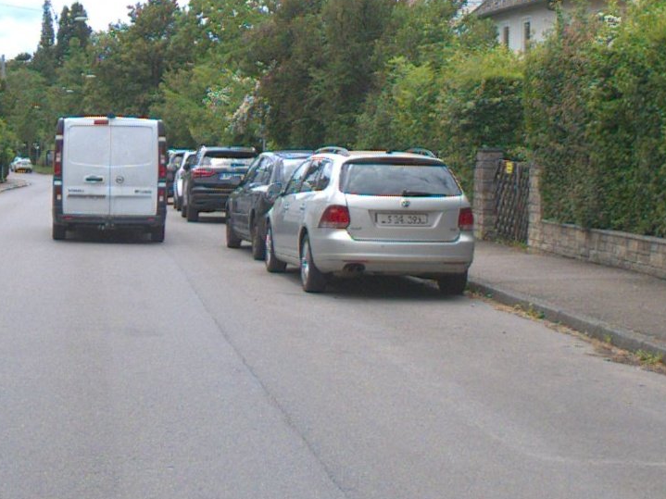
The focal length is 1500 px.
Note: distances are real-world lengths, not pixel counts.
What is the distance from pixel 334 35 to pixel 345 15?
0.58m

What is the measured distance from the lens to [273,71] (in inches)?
1554

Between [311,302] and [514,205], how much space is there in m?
9.39

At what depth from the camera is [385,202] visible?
15.4m

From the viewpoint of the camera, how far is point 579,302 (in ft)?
46.4

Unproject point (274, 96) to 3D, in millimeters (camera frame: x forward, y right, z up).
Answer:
(40557, -1581, 3939)

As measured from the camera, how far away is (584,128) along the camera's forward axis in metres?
18.5

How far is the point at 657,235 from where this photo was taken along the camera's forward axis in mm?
16956

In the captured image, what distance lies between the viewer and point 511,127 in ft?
79.5

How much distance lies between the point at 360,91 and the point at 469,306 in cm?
2149

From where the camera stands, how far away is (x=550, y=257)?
64.7ft

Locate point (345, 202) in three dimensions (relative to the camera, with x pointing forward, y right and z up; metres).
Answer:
(15.36, 0.11, 0.46)

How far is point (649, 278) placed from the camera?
1642 centimetres

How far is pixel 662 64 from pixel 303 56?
20372 millimetres

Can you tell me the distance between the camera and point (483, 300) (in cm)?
1556

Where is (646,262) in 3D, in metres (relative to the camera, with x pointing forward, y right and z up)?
(17.21, 3.42, -0.12)
